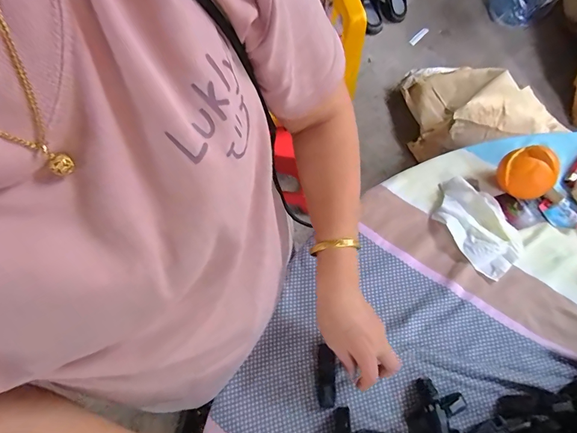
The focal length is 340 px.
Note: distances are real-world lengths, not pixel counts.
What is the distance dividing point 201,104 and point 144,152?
3.9 cm

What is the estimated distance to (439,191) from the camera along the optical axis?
0.518m

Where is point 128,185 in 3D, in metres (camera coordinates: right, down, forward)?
(-0.084, -0.016, 0.187)

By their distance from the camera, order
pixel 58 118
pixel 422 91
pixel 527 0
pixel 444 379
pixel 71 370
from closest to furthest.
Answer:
pixel 58 118
pixel 71 370
pixel 444 379
pixel 422 91
pixel 527 0

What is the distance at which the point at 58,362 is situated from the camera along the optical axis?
0.223m

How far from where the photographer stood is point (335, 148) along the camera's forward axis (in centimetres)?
36.2

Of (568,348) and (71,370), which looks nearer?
(71,370)

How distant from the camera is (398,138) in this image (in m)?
1.584

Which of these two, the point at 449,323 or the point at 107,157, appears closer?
the point at 107,157

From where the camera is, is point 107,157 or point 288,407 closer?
point 107,157

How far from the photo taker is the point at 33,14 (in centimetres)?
14.7

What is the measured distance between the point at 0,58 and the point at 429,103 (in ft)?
5.284

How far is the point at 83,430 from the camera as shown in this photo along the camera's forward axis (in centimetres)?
30.8

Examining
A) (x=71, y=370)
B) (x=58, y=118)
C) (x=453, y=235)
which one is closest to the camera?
(x=58, y=118)

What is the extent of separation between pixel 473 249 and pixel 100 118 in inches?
18.39

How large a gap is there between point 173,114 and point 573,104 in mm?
2057

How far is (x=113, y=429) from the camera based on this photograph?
320 millimetres

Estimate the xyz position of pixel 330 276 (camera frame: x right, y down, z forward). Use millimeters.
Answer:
(46, 66, 364)

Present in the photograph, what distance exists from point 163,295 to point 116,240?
48 millimetres

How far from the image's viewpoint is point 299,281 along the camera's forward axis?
1.549 ft

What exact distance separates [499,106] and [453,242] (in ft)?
3.346

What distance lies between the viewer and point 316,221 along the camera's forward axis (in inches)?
15.27

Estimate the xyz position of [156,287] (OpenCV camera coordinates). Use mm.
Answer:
(-80, 44, 211)
